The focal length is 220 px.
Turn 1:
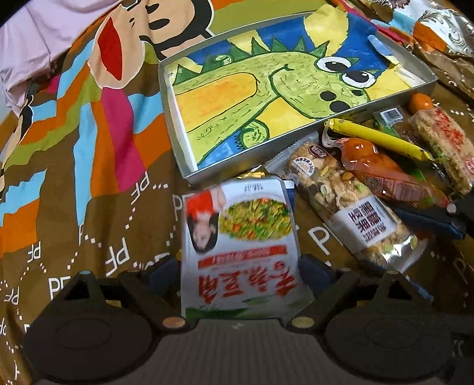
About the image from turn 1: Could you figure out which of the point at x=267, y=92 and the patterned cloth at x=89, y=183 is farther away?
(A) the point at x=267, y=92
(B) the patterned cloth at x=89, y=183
(A)
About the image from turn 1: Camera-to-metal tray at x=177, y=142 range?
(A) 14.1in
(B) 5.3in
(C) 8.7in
(C)
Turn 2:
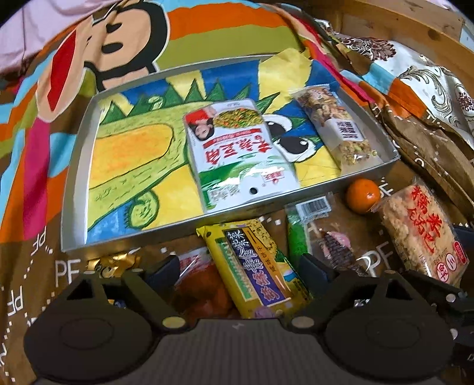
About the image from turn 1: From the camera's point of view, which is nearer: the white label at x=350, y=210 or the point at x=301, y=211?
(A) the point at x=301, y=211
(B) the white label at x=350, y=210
(B)
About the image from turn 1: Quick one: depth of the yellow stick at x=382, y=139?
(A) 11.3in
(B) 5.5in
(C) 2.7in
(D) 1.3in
(B)
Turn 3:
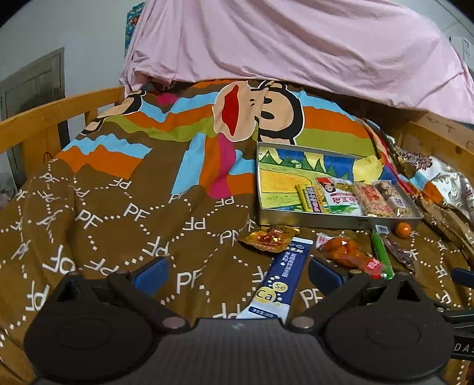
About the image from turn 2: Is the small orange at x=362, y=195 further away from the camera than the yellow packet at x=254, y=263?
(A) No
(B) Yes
(B)
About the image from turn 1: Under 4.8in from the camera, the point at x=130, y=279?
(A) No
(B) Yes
(B)
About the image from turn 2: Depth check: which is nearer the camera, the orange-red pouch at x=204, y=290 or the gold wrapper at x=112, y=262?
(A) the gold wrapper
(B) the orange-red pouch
(B)
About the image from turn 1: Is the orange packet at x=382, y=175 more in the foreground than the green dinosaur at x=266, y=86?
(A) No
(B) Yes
(B)
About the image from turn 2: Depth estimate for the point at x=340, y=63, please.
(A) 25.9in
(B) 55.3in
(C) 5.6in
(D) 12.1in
(D)
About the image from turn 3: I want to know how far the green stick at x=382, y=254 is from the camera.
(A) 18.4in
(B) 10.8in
(B)
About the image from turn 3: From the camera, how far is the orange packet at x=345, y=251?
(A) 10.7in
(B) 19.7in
(A)
